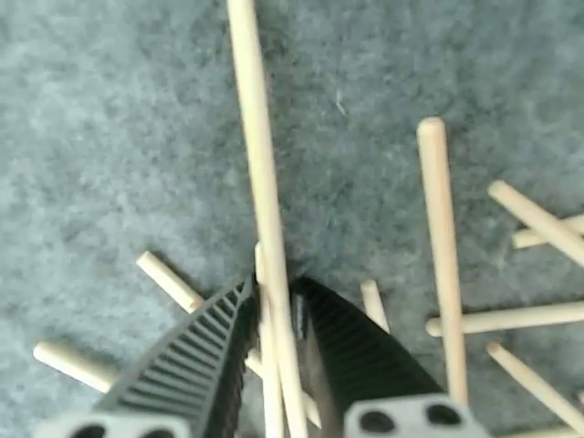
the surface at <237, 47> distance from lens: 8.7 centimeters
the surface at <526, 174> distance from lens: 10.5 centimeters
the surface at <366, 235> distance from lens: 11.2 centimeters
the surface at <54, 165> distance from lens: 10.0 centimeters
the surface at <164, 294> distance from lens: 11.9 centimeters
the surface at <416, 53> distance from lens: 9.1 centimeters
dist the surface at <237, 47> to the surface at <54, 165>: 5.3 centimeters
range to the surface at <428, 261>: 11.6 centimeters
